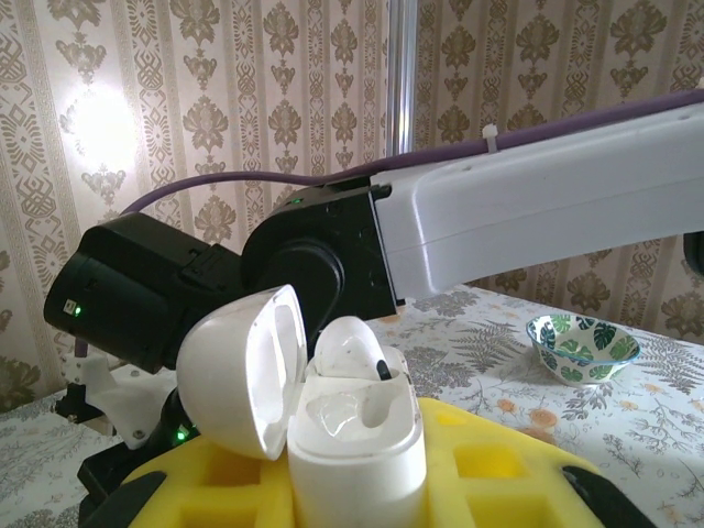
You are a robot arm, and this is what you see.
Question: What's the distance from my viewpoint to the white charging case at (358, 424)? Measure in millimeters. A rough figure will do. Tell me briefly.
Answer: About 63 millimeters from the camera.

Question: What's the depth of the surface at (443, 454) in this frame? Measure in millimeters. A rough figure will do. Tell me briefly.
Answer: Estimated at 65 millimeters.

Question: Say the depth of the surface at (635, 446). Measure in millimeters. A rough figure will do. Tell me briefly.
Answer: 413 millimeters or so.

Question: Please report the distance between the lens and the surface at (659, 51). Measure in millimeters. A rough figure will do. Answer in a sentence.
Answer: I'd estimate 597 millimeters.

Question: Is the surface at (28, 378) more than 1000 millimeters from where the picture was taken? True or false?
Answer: false

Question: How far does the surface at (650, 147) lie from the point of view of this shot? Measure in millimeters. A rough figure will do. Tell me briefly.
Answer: Close to 178 millimeters.

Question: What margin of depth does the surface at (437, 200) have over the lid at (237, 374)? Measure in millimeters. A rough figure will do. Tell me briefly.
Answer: Around 127 millimeters deeper.

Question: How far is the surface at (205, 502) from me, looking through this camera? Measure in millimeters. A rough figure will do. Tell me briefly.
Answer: Roughly 57 millimeters.

